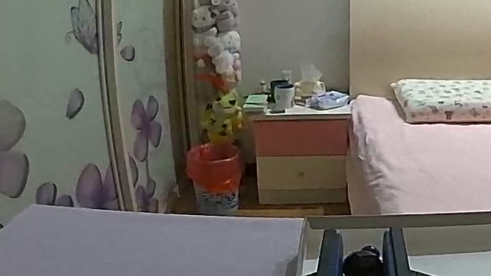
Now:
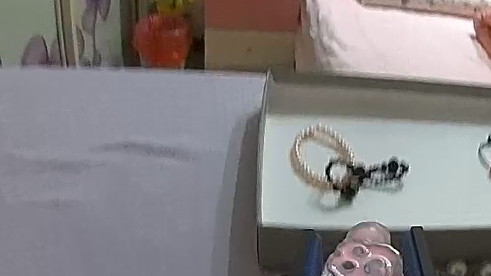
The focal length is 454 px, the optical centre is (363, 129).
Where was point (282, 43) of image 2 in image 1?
[333, 166]
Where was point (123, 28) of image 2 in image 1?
[176, 156]
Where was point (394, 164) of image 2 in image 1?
out of view
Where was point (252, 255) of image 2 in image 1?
out of view
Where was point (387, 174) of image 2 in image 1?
out of view
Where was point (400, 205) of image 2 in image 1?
out of view
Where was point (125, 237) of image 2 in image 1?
out of view
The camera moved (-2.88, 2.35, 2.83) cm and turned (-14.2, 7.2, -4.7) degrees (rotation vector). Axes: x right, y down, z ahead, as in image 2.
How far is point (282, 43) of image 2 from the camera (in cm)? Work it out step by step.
Match in image 1: (333, 166)
Lens distortion: small
Corrected for the turn = (333, 166) rotated by (14.2, -7.2, 4.7) degrees = (276, 47)
Shift in x = 276 - 282 = -6 px, too small to triangulate
Depth by eye ≈ 199.1 cm
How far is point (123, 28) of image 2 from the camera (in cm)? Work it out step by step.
Match in image 1: (176, 156)
Lens distortion: too large to triangulate
Depth by eye ≈ 194.0 cm
